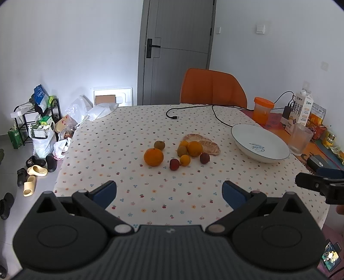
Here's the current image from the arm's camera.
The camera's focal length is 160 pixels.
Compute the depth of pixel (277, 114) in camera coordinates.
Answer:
0.847m
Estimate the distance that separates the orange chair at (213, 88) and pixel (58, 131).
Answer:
1.623m
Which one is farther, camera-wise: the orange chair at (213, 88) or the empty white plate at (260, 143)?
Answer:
the orange chair
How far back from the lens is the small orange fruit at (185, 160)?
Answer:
0.355m
